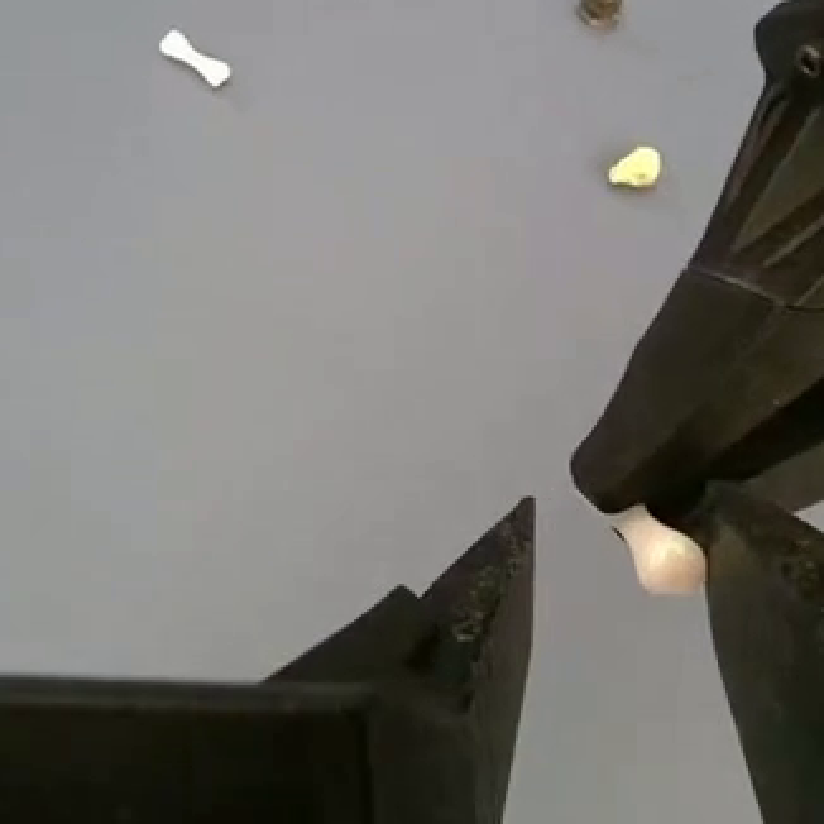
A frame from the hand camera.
**Question:** Give the depth of the tiny white trinket at (x=660, y=554) relative to the camera. Answer in cm.
**Answer:** About 10.5 cm

**Question:** I'm curious how long the tiny white trinket at (x=660, y=554) is. Answer in cm.
**Answer:** About 1.3 cm

